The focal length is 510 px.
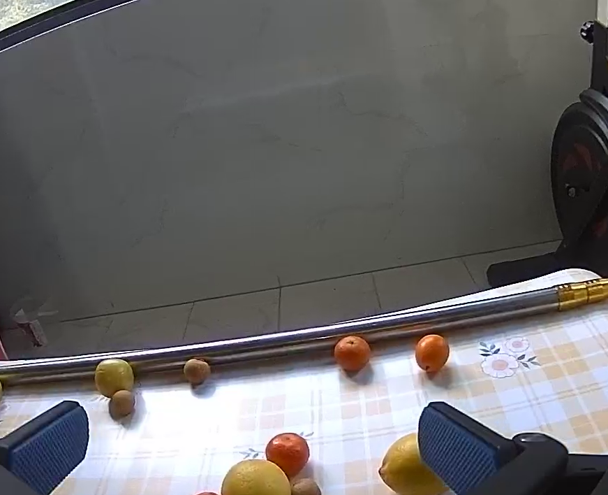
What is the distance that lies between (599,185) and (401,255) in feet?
2.287

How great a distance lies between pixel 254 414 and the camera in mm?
499

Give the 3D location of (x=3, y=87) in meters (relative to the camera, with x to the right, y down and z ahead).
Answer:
(-0.916, -0.515, 1.368)

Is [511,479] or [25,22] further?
[25,22]

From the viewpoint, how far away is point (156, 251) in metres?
1.616

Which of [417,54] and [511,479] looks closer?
[511,479]

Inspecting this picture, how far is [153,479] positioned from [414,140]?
1.242m

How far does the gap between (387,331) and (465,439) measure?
46.5cm

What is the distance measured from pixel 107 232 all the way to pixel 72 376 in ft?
3.509

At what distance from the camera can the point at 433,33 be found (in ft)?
4.373

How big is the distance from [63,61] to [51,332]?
934mm

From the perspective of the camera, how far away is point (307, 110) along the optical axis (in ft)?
4.693

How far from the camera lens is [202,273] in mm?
1656

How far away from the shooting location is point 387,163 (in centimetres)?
149.8

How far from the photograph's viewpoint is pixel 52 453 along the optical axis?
0.330 feet

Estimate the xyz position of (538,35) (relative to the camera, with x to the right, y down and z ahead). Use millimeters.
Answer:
(690, -616, 1316)

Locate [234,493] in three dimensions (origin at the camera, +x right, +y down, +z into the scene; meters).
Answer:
(-0.050, 0.184, 0.359)

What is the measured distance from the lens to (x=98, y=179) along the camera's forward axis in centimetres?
150.9

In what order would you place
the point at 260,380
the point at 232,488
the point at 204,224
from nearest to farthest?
1. the point at 232,488
2. the point at 260,380
3. the point at 204,224

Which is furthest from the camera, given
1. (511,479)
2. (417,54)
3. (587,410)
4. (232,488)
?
(417,54)

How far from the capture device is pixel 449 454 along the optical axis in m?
0.109

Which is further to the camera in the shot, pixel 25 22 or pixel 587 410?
pixel 25 22

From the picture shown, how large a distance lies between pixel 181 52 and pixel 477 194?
960 mm
